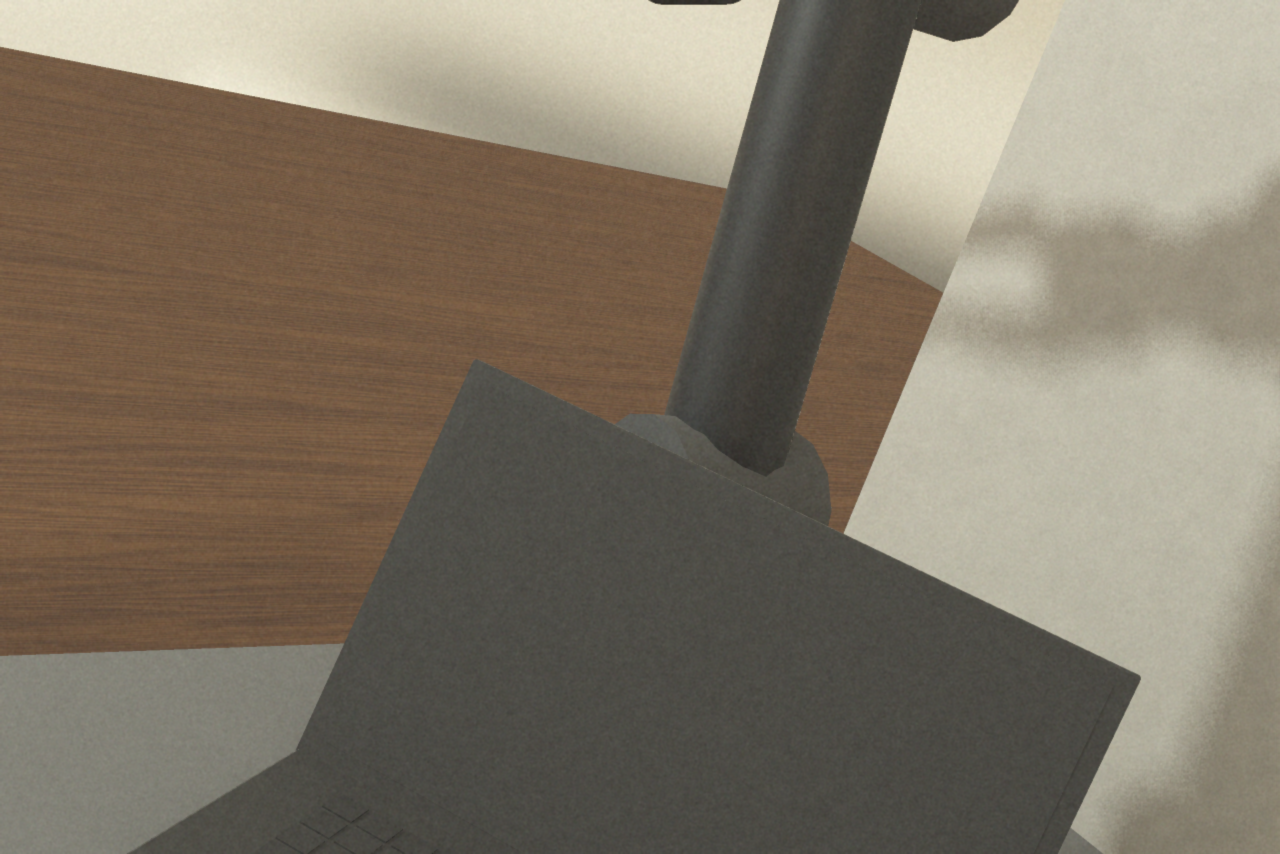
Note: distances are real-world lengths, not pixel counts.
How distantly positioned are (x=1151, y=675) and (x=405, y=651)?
18.30 inches

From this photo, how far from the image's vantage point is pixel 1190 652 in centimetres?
103.3

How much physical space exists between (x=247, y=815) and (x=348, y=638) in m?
0.101

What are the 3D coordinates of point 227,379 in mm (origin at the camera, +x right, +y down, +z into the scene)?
(-723, -83, 3119)

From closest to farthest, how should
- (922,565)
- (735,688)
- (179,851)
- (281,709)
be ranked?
(179,851) → (735,688) → (281,709) → (922,565)

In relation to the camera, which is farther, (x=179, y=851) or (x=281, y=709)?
(x=281, y=709)

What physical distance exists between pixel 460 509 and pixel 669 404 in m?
0.116

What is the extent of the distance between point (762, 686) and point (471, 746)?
0.141 meters

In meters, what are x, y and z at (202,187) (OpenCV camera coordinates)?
(-1.036, -0.567, 4.213)

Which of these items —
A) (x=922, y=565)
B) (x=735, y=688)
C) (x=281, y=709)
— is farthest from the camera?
(x=922, y=565)

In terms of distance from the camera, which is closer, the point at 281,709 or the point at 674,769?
the point at 674,769

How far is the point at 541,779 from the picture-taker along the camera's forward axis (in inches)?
32.22

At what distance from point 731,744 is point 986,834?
11.7 centimetres

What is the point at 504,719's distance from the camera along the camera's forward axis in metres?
0.825

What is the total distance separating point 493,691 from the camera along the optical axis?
0.828m

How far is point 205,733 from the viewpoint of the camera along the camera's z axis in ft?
2.817

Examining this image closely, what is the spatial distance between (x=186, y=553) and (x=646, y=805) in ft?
5.810

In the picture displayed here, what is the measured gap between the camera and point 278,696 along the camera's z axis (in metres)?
0.913

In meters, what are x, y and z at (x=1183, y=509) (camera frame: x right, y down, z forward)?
(0.318, 0.048, 1.041)

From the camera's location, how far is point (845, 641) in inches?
30.94

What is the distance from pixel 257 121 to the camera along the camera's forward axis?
5047 mm

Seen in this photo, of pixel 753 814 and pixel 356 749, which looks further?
pixel 356 749

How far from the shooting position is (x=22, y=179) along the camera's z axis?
3.789 m
